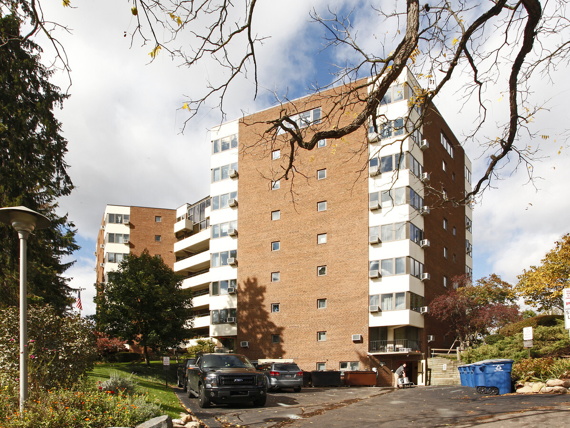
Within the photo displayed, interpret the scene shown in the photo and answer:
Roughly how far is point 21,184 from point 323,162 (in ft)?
80.7

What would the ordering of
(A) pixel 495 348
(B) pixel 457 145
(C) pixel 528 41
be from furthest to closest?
(A) pixel 495 348, (B) pixel 457 145, (C) pixel 528 41

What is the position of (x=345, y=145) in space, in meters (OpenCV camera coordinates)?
(4.39, -4.98, 37.66)

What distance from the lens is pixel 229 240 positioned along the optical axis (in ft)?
147

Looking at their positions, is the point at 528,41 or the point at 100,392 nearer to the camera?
the point at 528,41

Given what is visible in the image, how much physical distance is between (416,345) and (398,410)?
22.8 m

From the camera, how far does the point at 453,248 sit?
44.3 m

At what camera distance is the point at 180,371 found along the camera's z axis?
80.4 feet

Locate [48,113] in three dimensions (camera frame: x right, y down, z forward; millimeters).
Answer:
(-9430, -4011, 20812)

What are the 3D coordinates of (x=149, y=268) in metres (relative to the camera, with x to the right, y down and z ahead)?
(-9.39, 3.77, 36.06)

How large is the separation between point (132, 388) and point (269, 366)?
13.4 metres

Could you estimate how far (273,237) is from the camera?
137 feet

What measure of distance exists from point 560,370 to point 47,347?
15.4 m

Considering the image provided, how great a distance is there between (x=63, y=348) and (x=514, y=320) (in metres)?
32.9

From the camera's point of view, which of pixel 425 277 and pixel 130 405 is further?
pixel 425 277

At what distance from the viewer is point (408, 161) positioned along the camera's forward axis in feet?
119

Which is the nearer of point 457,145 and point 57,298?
point 457,145

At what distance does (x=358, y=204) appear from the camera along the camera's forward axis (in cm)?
3756

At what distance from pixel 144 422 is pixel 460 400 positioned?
32.6 ft

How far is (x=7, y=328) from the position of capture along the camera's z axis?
12.1 m

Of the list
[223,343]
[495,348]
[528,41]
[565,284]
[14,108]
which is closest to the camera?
[528,41]

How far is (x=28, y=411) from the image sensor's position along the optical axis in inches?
351

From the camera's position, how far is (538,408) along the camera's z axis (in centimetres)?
1203
